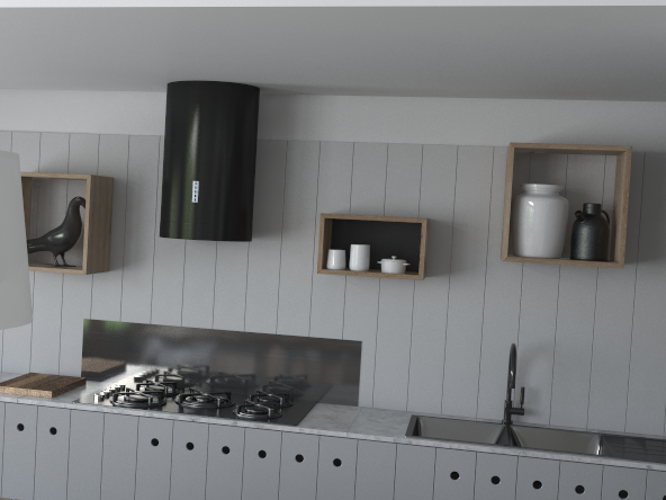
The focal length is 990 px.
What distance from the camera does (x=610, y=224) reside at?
14.4ft

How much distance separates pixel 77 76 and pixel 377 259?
155 cm

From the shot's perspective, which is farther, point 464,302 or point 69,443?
point 464,302

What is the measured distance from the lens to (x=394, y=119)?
14.8 feet

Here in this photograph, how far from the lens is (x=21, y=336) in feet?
15.6

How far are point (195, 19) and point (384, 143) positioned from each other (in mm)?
1782

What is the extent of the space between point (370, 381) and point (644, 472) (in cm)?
122

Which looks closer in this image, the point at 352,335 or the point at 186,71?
the point at 186,71

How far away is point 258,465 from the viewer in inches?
159

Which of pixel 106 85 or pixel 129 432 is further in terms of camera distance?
pixel 106 85

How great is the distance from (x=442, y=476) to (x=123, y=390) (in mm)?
1519

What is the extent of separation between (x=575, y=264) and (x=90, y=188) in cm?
210

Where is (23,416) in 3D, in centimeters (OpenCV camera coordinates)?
(-133, 72, 417)

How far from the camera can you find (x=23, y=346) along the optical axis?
4.77 metres

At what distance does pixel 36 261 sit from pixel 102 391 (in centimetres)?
81

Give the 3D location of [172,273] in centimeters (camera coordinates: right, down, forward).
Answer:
(-76, 11, 465)

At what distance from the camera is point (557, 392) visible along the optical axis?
174 inches

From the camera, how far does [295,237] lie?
4.57 metres

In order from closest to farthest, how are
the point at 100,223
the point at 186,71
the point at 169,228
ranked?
the point at 186,71 → the point at 169,228 → the point at 100,223

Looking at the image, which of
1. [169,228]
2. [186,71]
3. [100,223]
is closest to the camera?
[186,71]

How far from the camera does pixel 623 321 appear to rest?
14.4ft

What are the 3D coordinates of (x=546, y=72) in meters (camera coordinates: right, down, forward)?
(0.75, -0.63, 3.64)

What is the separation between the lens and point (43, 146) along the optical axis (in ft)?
15.5
